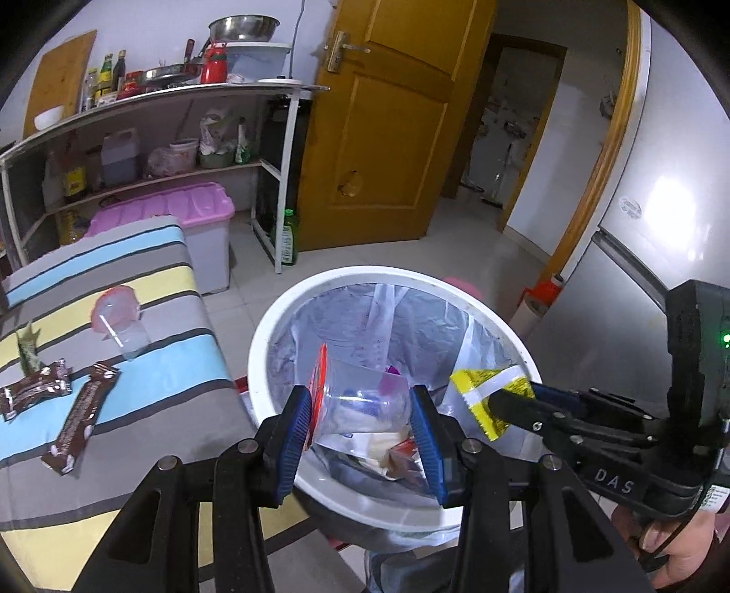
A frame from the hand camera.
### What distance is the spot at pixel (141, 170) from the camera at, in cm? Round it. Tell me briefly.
The distance from the camera to the spot at pixel (141, 170) is 71 cm.

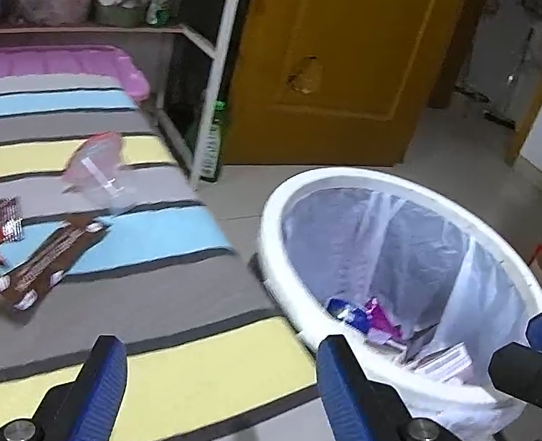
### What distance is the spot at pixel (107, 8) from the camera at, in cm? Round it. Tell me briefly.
The distance from the camera to the spot at pixel (107, 8) is 104 cm.

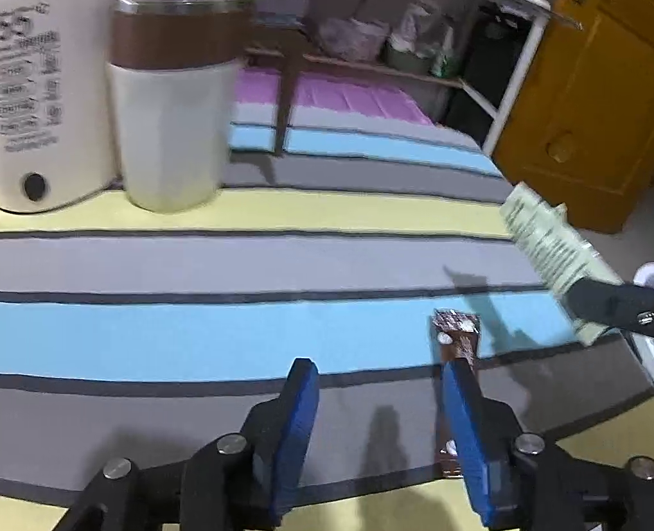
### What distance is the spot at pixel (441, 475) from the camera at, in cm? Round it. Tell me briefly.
The distance from the camera to the spot at pixel (441, 475) is 15 cm.

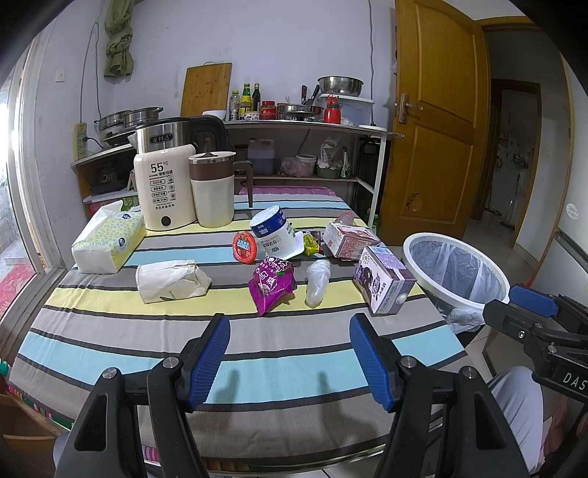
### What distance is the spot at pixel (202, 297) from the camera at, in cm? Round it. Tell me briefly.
The distance from the camera to the spot at pixel (202, 297) is 26 cm.

